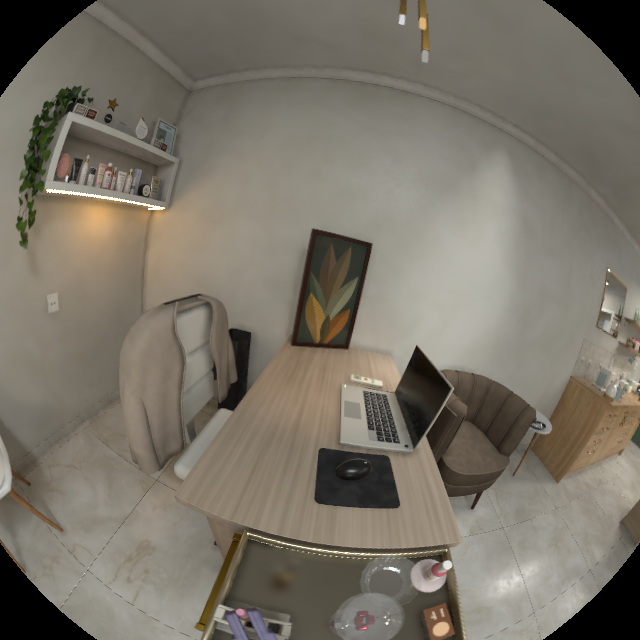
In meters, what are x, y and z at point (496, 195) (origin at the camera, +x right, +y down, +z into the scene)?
(1.169, -0.825, 1.092)

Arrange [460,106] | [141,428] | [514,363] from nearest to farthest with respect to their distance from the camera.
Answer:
[141,428] < [460,106] < [514,363]

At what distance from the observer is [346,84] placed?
1.013 metres

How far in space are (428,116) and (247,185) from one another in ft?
4.251

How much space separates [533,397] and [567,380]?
52.3cm

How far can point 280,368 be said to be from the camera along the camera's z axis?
100.5cm

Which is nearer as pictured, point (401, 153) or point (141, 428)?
point (141, 428)

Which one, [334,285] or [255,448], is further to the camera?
[334,285]

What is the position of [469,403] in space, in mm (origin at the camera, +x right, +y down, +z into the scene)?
(998, 557, 1281)

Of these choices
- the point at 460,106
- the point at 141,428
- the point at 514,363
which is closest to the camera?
the point at 141,428

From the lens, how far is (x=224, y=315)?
0.925 metres

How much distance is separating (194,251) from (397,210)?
4.381 feet

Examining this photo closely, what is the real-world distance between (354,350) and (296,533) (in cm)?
112.9

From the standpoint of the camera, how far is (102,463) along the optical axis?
30.29 inches

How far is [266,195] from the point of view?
1.275 metres

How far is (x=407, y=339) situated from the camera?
1.394 meters

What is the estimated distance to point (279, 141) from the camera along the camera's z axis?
1176mm

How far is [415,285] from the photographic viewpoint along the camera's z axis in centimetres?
131.1

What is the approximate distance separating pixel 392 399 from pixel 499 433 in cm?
89.3

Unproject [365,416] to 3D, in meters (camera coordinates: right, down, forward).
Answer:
(0.156, 0.331, 0.750)

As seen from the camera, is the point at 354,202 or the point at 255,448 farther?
the point at 354,202

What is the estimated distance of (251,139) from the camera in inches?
46.60

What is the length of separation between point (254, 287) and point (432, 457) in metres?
1.293
